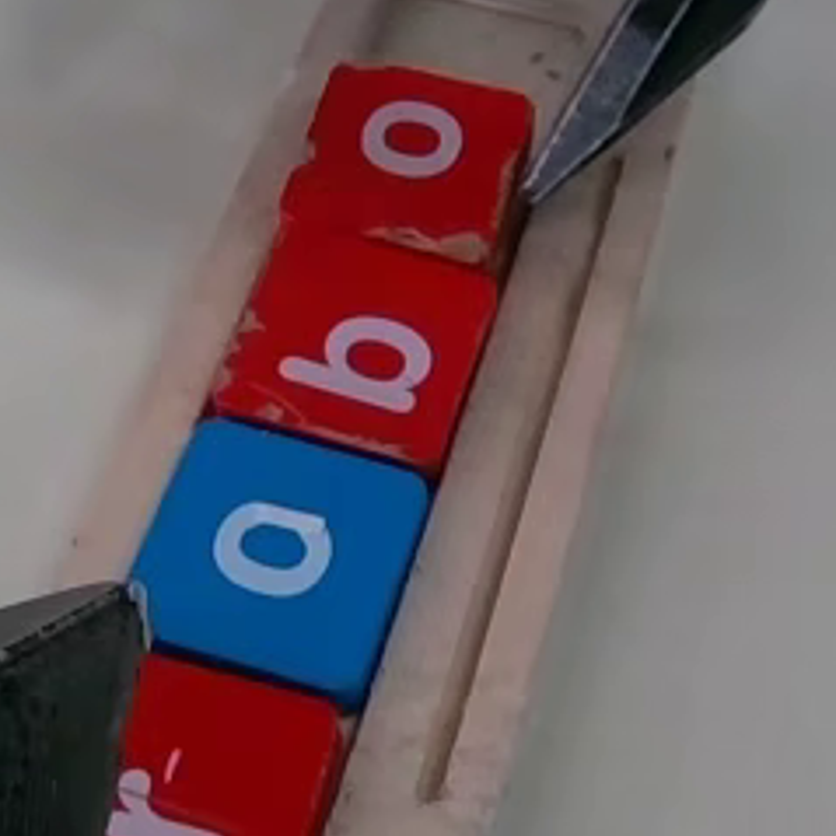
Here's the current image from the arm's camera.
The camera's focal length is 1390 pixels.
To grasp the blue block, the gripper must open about 3 cm.
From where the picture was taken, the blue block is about 17 cm away.
